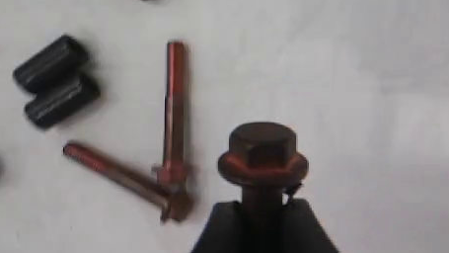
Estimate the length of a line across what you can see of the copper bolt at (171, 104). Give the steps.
True size ≈ 7.2 cm
Opposite edges: (171, 42), (171, 184)
Size in pixels = 184 − 42 = 142 px
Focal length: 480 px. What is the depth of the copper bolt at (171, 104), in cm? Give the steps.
Depth = focal length × true size ÷ size in pixels = 480 × 7.2 ÷ 142 = 24.3 cm
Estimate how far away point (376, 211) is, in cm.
24.5
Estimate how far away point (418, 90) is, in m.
0.243
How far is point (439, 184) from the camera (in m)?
0.242
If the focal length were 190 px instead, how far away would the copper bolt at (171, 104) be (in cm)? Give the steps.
Depth = focal length × true size ÷ size in pixels = 190 × 7.2 ÷ 142 = 9.6 cm
